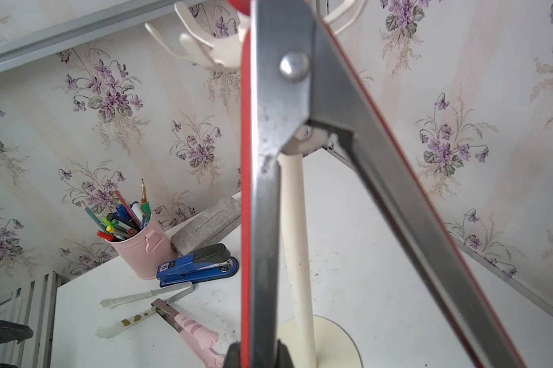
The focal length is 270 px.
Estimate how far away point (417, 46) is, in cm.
43.3
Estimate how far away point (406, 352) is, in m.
0.38
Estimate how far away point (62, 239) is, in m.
0.60
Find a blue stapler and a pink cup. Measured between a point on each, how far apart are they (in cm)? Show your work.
Blue stapler: at (209, 263), depth: about 50.3 cm
Pink cup: at (147, 249), depth: about 50.2 cm
Offset in the image plane: about 11.6 cm
Depth offset = 50.3 - 50.2 = 0.1 cm
Total distance = sqrt(offset in the image plane^2 + depth offset^2) = sqrt(11.6^2 + 0.1^2) = 11.6 cm
